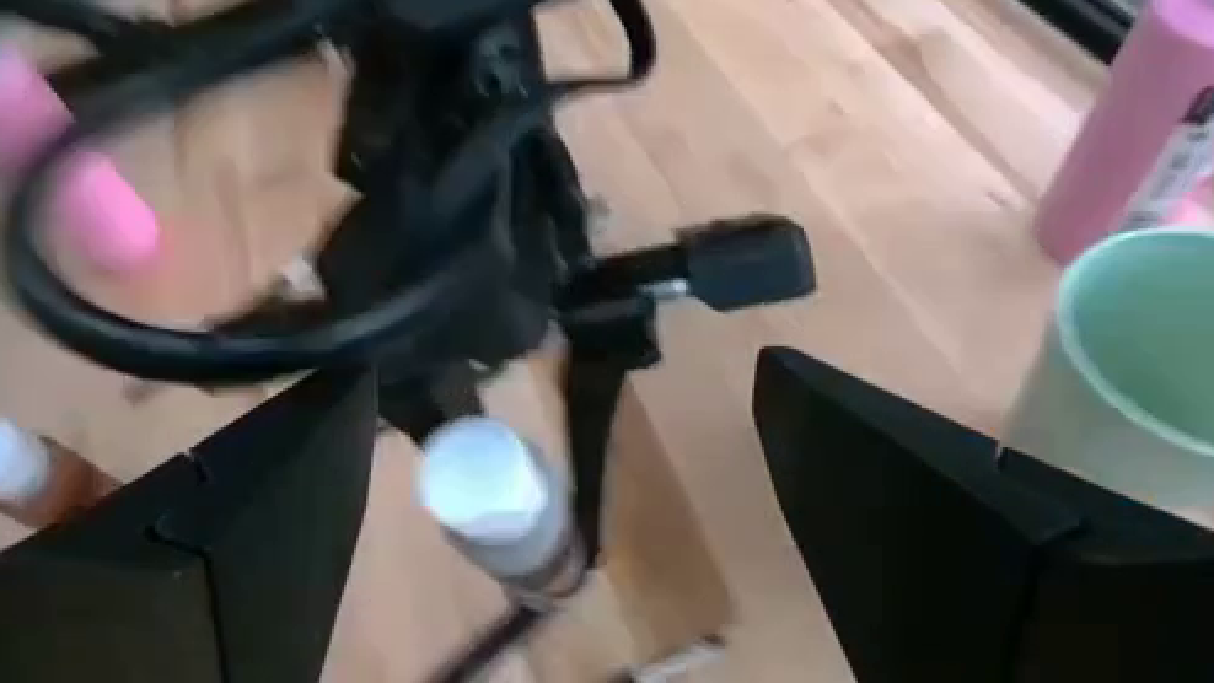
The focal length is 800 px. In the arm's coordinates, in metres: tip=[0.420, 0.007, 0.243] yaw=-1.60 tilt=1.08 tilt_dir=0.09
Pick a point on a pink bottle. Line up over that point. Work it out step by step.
Pink bottle: at (1185, 97)
Going straight down, the gripper lands: below the picture
Gap right in the picture ≈ 0.210 m
Gap up in the picture ≈ 0.168 m
Picture right, in the arm's axes = (cos(yaw), sin(yaw)) = (cos(-1.60), sin(-1.60)) = (-0.029, -1.000)
Picture up, in the arm's axes = (-sin(yaw), cos(yaw)) = (1.000, -0.029)
Move = gap right * picture right + gap up * picture up = 0.210 * (-0.029, -1.000) + 0.168 * (1.000, -0.029) = (0.162, -0.215) m
New position = tip + move = (0.420, 0.007) + (0.162, -0.215) = (0.582, -0.208) m
Distance to move = sqrt(0.162^2 + (-0.215)^2) = 0.269 m
Lined up already (within 0.02 m)? 0.269 >= 0.02, so no
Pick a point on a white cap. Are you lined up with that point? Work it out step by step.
White cap: at (1, 460)
Going straight down, the gripper lands: below the picture
Gap right in the picture ≈ -0.247 m
Gap up in the picture ≈ 0.077 m
Picture right, in the arm's axes = (cos(yaw), sin(yaw)) = (cos(-1.60), sin(-1.60)) = (-0.029, -1.000)
Picture up, in the arm's axes = (-sin(yaw), cos(yaw)) = (1.000, -0.029)
Move = gap right * picture right + gap up * picture up = -0.247 * (-0.029, -1.000) + 0.077 * (1.000, -0.029) = (0.084, 0.245) m
New position = tip + move = (0.420, 0.007) + (0.084, 0.245) = (0.504, 0.252) m
Distance to move = sqrt(0.084^2 + 0.245^2) = 0.259 m
Lined up (within 0.02 m)? 0.259 >= 0.02, so no
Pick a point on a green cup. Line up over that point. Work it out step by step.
Green cup: at (1173, 372)
Going straight down, the gripper lands: below the picture
Gap right in the picture ≈ 0.195 m
Gap up in the picture ≈ 0.095 m
Picture right, in the arm's axes = (cos(yaw), sin(yaw)) = (cos(-1.60), sin(-1.60)) = (-0.029, -1.000)
Picture up, in the arm's axes = (-sin(yaw), cos(yaw)) = (1.000, -0.029)
Move = gap right * picture right + gap up * picture up = 0.195 * (-0.029, -1.000) + 0.095 * (1.000, -0.029) = (0.089, -0.198) m
New position = tip + move = (0.420, 0.007) + (0.089, -0.198) = (0.509, -0.191) m
Distance to move = sqrt(0.089^2 + (-0.198)^2) = 0.217 m
Lined up already (within 0.02 m)? 0.217 >= 0.02, so no
